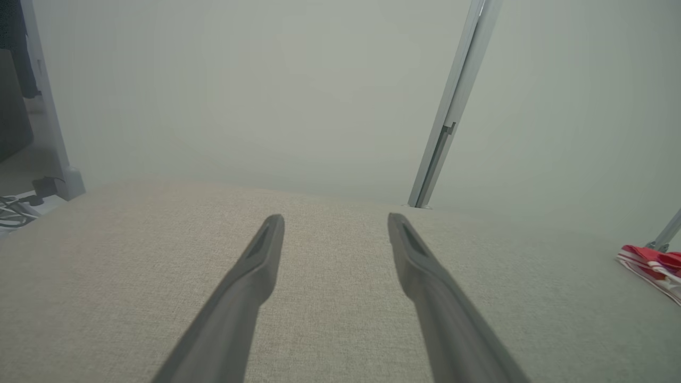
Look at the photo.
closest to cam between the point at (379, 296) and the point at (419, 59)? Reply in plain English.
The point at (379, 296) is nearer.

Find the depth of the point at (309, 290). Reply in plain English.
It's about 255 millimetres away.

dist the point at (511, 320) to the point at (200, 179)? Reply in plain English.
approx 770 millimetres

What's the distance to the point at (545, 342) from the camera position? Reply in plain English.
Roughly 246 millimetres from the viewpoint.

